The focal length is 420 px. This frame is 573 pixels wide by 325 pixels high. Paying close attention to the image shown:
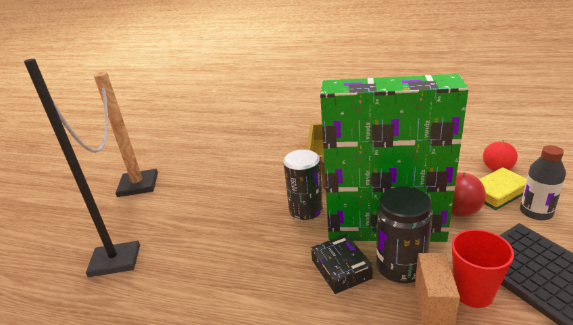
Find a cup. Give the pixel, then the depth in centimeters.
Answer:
[481, 253], 61.1 centimeters

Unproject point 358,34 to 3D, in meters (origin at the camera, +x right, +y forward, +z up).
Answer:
(0.315, 1.831, 0.561)

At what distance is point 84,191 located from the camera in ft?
2.17

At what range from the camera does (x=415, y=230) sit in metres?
0.58

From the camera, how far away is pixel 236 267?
707mm

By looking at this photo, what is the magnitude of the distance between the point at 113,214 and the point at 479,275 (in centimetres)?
69.4

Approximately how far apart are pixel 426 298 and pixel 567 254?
263mm

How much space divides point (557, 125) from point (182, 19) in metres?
2.07

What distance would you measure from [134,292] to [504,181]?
0.69 m

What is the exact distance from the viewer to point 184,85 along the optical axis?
148.9cm

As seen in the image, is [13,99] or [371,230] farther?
[13,99]

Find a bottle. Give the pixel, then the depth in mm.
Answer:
(544,184), 696 mm

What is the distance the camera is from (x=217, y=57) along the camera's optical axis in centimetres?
174.3

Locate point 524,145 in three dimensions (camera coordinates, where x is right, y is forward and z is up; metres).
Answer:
(0.535, 0.943, 0.039)

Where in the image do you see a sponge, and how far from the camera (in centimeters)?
[503,187], 77.6 centimeters

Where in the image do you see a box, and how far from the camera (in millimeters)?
(341,263), 648 millimeters

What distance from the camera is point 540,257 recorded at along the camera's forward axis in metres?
0.64

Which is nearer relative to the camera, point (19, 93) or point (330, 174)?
point (330, 174)

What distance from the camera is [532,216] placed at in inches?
28.97

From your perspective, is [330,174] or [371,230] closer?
[330,174]

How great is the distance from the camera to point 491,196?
76.2 cm
